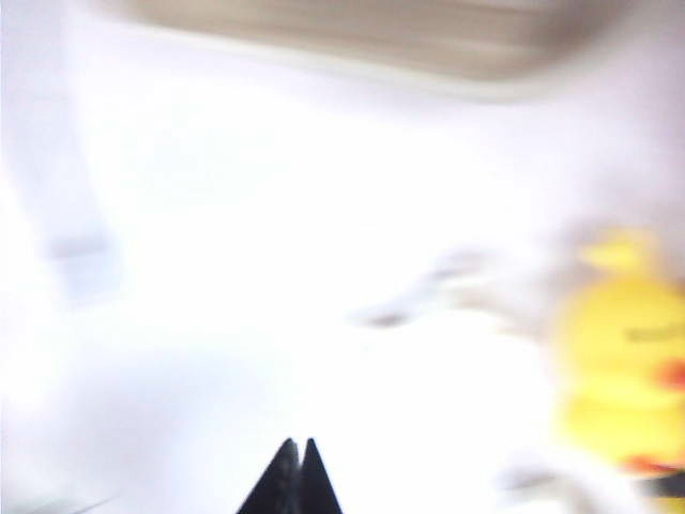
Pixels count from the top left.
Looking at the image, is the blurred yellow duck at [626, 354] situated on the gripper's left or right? right
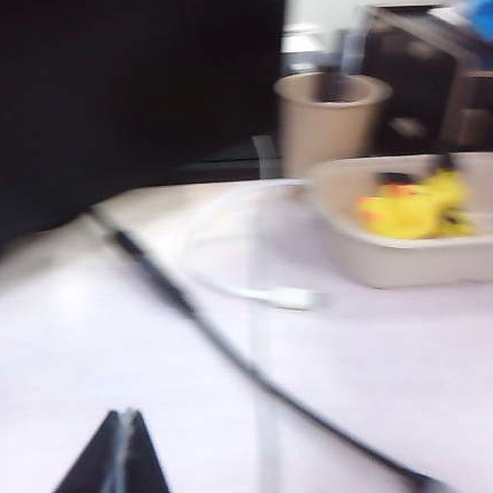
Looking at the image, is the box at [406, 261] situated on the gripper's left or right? right
